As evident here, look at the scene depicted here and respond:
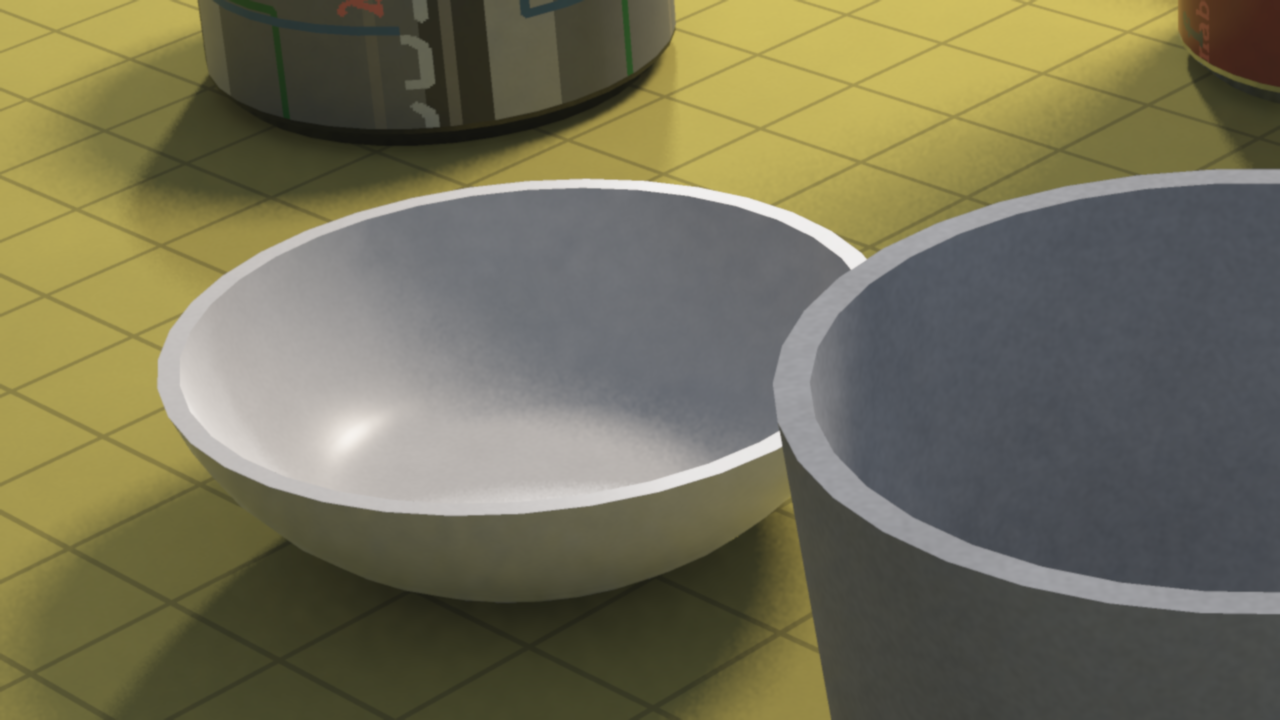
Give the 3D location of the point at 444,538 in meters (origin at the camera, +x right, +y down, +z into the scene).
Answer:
(-0.024, 0.022, 0.459)

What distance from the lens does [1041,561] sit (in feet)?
1.10

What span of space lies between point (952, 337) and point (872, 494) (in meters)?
0.04

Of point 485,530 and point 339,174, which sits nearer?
point 485,530

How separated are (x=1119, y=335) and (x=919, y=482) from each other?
24 mm

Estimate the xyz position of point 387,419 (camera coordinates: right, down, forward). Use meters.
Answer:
(-0.036, 0.009, 0.528)

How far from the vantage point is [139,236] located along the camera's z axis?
0.60 meters

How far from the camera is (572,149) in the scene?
0.62m

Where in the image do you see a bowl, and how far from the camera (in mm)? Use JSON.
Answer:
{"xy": [506, 382], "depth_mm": 535}

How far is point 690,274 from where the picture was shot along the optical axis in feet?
1.75

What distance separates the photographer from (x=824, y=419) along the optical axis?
303 mm

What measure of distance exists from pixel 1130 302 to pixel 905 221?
0.26 m

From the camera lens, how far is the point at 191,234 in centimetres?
60.4

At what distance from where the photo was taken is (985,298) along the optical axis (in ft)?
1.06

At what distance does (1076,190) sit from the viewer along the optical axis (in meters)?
0.33

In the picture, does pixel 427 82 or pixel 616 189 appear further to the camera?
pixel 427 82

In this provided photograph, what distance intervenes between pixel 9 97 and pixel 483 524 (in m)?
0.24

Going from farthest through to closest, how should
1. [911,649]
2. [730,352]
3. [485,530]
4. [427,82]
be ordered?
[427,82] → [730,352] → [485,530] → [911,649]
